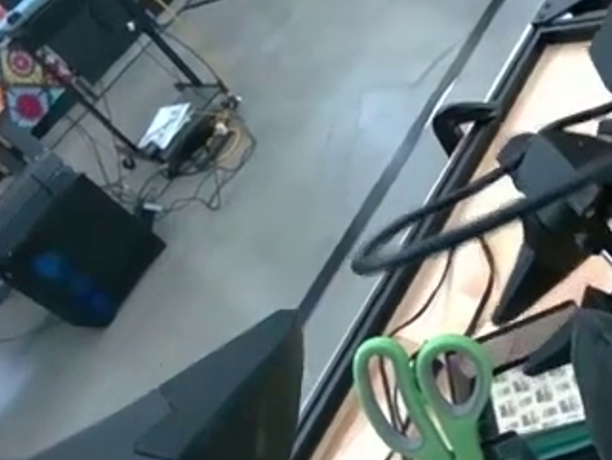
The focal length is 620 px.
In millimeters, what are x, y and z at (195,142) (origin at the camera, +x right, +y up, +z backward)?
(-524, 427, -3067)

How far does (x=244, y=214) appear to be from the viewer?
254.2 cm

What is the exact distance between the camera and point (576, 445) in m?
0.369

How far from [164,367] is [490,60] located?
1.601 meters

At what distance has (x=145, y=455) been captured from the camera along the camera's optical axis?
6.2 centimetres

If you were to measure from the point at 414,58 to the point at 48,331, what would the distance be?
1964 mm

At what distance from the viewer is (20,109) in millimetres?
2980

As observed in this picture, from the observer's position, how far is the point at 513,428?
40.0 cm

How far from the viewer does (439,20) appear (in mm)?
2668

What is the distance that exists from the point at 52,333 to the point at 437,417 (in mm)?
2748

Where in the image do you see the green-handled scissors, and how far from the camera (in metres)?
[424,403], 0.333 metres

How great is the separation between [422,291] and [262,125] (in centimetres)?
246.0

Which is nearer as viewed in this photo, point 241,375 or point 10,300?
point 241,375

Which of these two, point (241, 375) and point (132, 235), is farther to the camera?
point (132, 235)

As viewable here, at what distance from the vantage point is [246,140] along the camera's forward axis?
9.682 feet

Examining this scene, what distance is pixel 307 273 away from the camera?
2077mm

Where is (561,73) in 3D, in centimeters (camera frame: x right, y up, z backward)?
(29.7, 18.2, -68.3)

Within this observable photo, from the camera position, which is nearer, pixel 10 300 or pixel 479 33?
pixel 479 33
